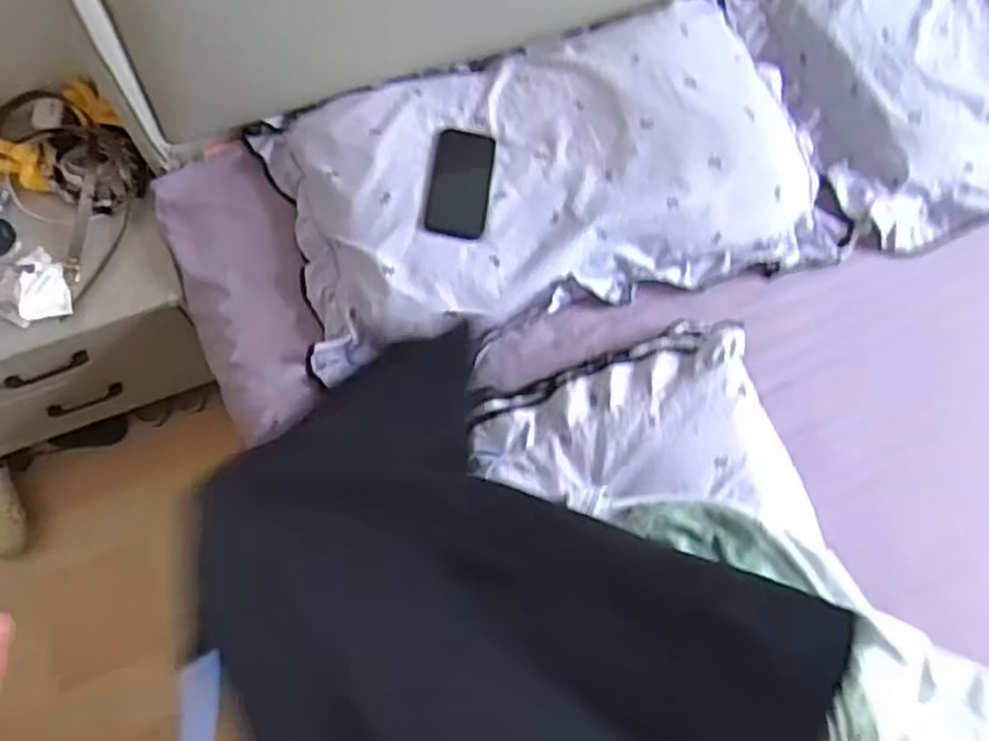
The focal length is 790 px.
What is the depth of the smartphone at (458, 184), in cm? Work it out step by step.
Edges: (468, 131), (451, 237)
Real span across the line of sight ~ 14.6 cm
Span in the image = sqrt((468 - 451)**2 + (237 - 131)**2) = 107 px
Distance from the camera = focal length * real span / span in the image = 790 * 14.6 / 107 = 107.8 cm
